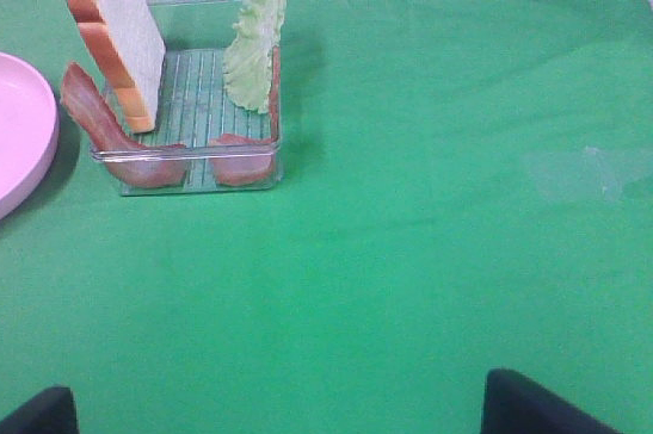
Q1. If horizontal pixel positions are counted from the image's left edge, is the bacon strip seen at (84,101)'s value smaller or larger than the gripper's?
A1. smaller

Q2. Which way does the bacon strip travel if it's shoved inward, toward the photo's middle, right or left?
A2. right

